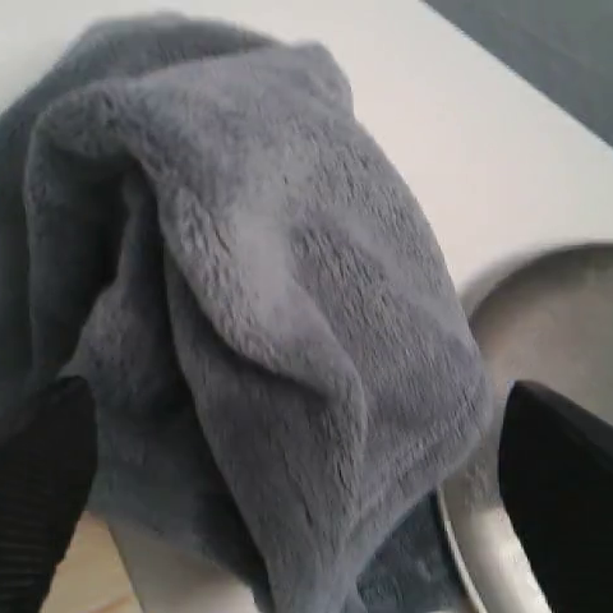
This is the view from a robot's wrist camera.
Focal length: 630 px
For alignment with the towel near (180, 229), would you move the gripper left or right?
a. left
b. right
a. left

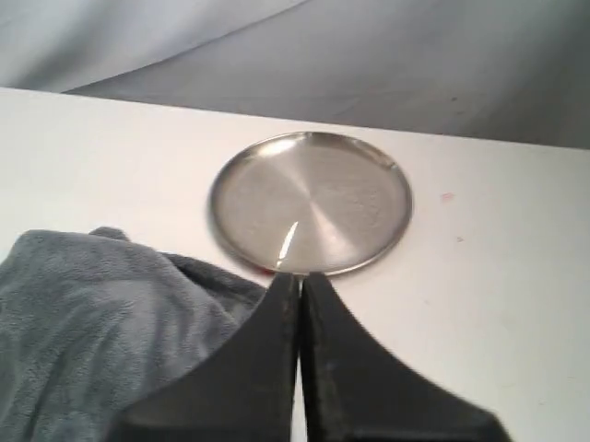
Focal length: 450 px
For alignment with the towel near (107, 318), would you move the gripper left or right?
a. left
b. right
a. left

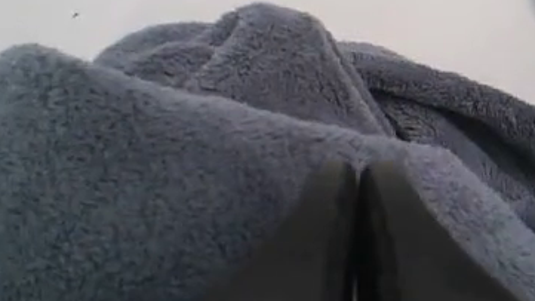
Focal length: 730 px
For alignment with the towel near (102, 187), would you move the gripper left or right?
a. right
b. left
b. left

